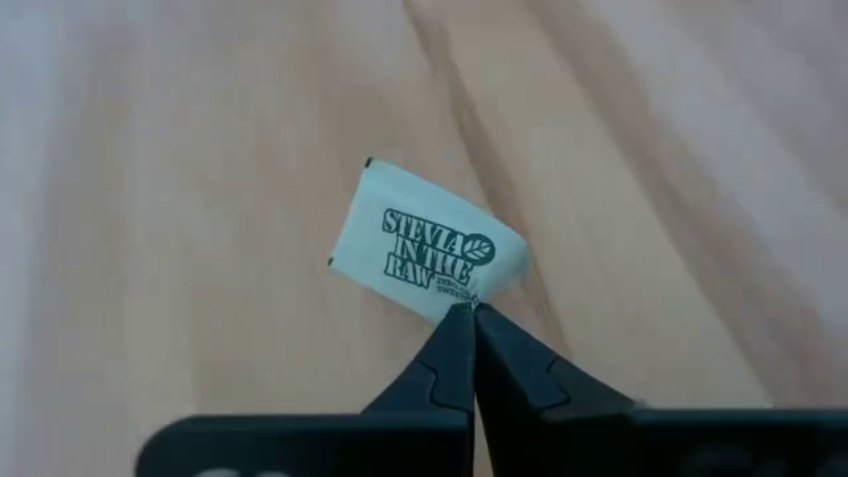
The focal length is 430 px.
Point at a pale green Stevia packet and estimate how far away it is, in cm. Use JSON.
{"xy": [425, 249], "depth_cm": 10.7}
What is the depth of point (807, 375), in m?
0.113
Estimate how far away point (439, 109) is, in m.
0.171
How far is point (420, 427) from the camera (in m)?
0.035
